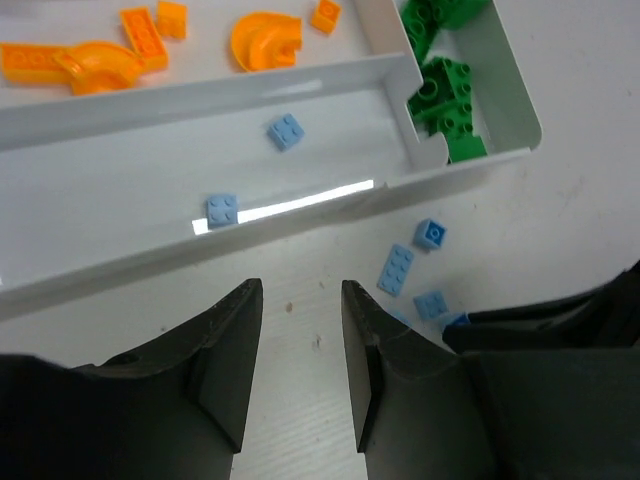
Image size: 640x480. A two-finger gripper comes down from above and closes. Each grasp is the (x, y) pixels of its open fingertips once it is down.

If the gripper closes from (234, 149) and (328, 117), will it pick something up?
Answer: Yes

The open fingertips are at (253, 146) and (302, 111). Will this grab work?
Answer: No

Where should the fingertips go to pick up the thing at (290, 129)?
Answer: [[260, 152], [307, 120]]

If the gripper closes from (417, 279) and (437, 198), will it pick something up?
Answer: No

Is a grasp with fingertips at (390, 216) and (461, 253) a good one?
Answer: No

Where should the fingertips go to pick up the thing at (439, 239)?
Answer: [[409, 227], [443, 246]]

